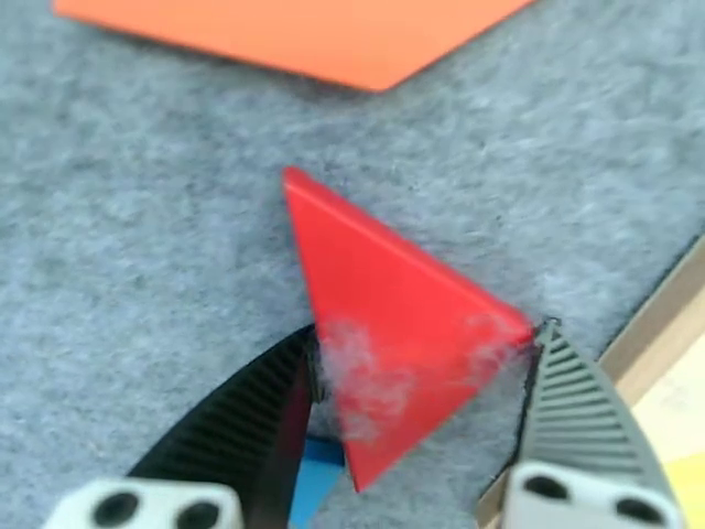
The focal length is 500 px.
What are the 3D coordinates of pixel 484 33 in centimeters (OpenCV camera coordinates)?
(2.2, -3.8, 8.2)

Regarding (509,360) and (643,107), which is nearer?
(643,107)

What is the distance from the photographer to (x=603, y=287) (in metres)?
0.111

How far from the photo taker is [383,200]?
0.323 feet

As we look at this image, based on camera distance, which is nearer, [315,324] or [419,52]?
[419,52]

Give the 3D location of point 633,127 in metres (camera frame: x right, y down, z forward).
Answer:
(0.051, -0.025, 0.091)

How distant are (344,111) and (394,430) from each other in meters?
0.078

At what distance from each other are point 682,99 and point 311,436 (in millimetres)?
116

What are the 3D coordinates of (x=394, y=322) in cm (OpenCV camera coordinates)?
(0.9, 1.2, 10.6)

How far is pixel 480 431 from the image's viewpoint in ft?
0.455

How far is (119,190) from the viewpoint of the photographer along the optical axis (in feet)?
0.317

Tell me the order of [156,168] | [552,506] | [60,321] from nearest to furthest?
1. [552,506]
2. [156,168]
3. [60,321]

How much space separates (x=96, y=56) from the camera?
8.3cm

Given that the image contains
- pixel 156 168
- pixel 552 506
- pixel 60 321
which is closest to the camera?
pixel 552 506

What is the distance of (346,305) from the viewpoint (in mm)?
104

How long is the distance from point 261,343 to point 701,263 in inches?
3.78

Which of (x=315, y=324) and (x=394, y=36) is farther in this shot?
(x=315, y=324)

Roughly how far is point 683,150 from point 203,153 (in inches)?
3.53

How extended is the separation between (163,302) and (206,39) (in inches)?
2.40

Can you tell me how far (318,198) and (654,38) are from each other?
6.3 cm

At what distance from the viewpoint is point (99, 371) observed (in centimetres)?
12.4

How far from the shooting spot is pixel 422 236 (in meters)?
0.103

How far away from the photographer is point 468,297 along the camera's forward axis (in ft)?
0.341
